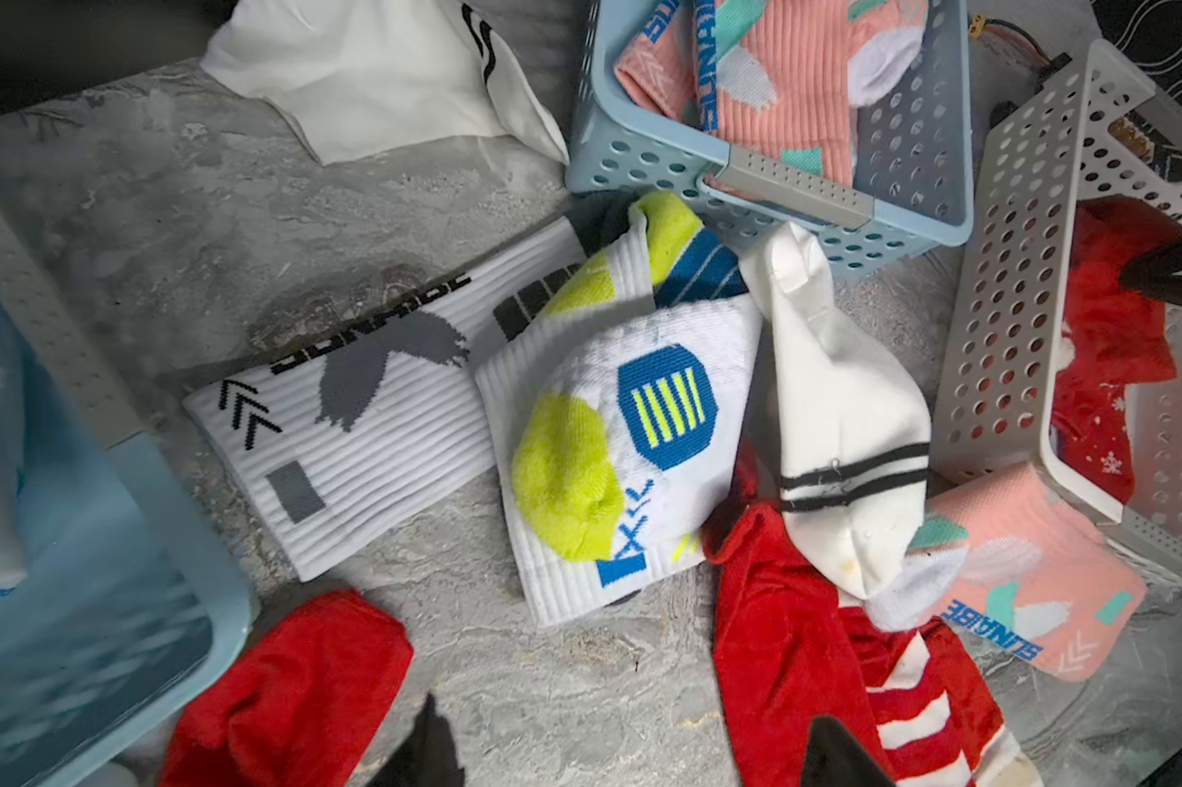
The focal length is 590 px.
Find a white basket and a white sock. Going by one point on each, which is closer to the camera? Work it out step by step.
White basket: pixel (1177, 508), depth ≈ 41.0 cm
White sock: pixel (378, 61), depth ≈ 28.4 cm
Comparison: 28.4 < 41.0
Closer to the camera: white sock
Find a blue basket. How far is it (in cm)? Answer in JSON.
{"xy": [38, 684], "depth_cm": 20.5}
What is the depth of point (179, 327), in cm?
24.4
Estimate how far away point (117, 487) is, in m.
0.223
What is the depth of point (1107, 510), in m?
0.308
